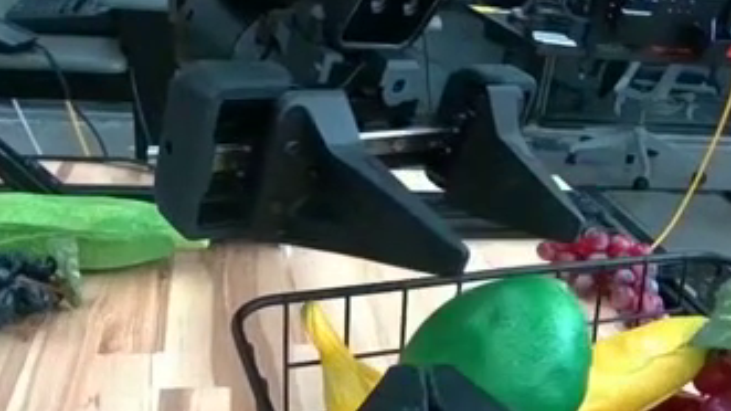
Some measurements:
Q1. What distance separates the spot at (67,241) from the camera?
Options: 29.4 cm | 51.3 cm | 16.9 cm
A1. 51.3 cm

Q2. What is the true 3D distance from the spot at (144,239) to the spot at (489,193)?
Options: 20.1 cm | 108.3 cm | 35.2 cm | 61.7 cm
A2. 35.2 cm

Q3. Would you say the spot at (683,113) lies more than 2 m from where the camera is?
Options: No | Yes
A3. Yes

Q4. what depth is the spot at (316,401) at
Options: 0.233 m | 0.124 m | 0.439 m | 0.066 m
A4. 0.439 m

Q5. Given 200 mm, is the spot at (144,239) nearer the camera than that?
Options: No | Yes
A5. No

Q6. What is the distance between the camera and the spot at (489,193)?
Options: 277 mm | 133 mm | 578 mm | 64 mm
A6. 277 mm

